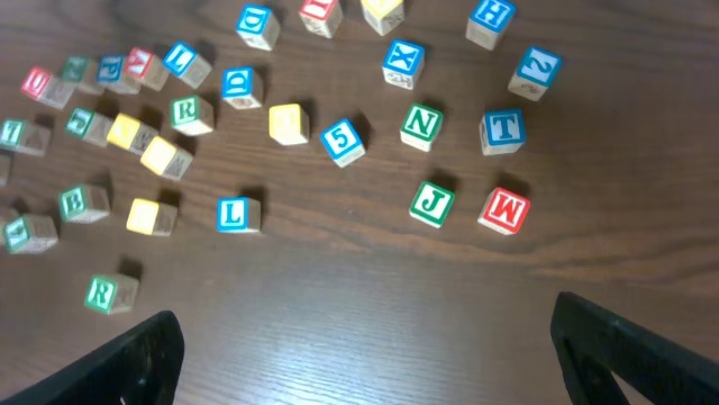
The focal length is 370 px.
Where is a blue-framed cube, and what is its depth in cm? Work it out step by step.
Pixel: (343, 145)
Opposite edges: (328, 151), (356, 135)
Size in the image = √((356 - 328)² + (151 - 135)²) = 32 px
Real size ≈ 3.0 cm
Distance from the camera = focal length · real size / size in the image = 370 · 3.0 / 32 = 34.7 cm
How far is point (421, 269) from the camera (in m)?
0.335
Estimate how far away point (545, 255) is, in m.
0.319
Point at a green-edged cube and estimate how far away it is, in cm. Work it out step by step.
Pixel: (433, 201)
Opposite edges: (424, 221), (439, 187)
Size in the image = √((439 - 424)² + (221 - 187)²) = 37 px
Real size ≈ 3.2 cm
Distance from the camera = focal length · real size / size in the image = 370 · 3.2 / 37 = 32.0 cm
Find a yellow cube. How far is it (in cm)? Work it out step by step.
Pixel: (288, 117)
Opposite edges: (289, 105), (289, 144)
Size in the image = 144 - 105 = 39 px
Real size ≈ 3.8 cm
Distance from the camera = focal length · real size / size in the image = 370 · 3.8 / 39 = 36.1 cm
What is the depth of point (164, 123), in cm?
40.3
